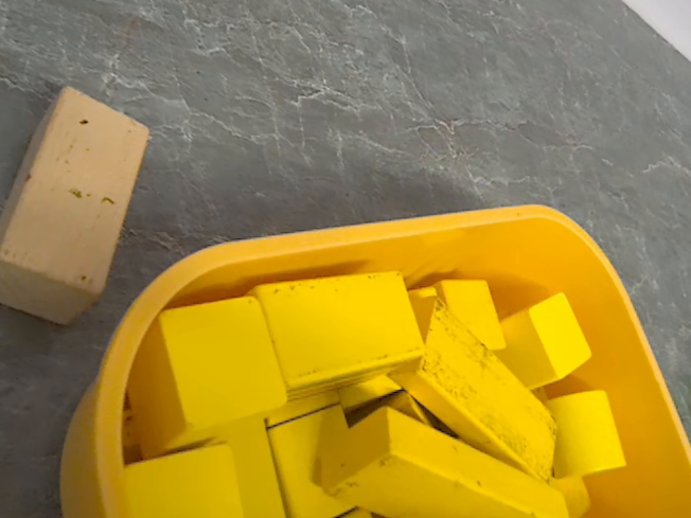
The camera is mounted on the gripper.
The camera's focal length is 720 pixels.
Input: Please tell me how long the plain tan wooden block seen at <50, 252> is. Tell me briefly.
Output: I'd guess 0.064 metres.
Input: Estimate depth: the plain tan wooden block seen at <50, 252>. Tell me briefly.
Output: Depth: 0.202 metres.
